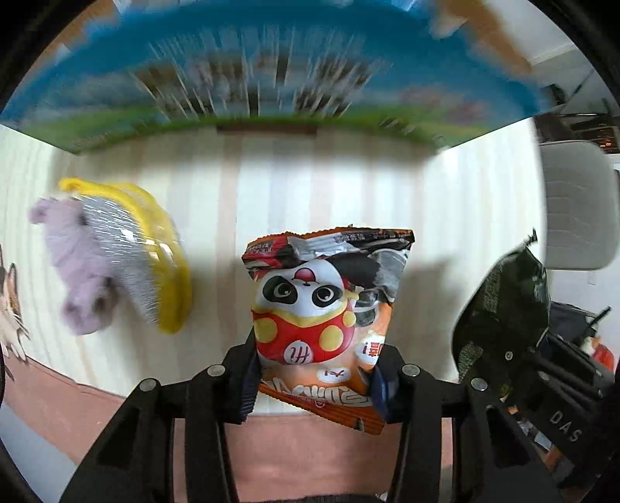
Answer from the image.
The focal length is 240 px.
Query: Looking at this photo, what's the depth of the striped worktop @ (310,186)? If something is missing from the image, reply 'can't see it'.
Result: 13.5 centimeters
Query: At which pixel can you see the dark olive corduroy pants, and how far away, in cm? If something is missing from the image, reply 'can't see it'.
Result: can't see it
